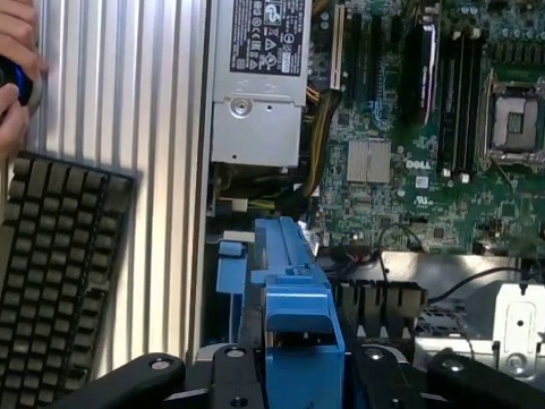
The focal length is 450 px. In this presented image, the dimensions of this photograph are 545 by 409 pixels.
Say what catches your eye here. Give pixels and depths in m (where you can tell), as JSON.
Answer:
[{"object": "disk", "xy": [289, 271]}, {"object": "dark knob", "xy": [3, 77], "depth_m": 0.424}, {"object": "keyboard", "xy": [47, 283], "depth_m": 0.460}, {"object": "power supply", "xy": [258, 44], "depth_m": 0.312}, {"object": "motherboard", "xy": [465, 125], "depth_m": 0.462}]

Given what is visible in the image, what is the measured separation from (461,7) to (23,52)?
1.475 ft

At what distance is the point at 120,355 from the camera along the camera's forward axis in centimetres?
50.5

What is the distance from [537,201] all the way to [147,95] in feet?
1.436

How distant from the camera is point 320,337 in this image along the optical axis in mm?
122

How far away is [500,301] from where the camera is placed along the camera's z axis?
1.337ft

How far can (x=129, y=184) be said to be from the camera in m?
0.462

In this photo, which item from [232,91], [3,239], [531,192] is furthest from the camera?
[531,192]

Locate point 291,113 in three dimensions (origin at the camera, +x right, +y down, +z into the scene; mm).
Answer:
(14, -65, 318)

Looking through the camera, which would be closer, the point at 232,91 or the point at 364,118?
the point at 232,91

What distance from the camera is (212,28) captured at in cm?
30.8

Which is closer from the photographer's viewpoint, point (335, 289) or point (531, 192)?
point (335, 289)

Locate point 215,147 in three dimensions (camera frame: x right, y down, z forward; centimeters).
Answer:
(-4.1, -4.1, 31.9)

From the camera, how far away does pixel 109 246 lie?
455mm

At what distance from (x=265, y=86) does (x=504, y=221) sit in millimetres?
323

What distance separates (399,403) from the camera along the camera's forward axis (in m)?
0.088

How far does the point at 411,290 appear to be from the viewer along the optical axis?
0.410 m
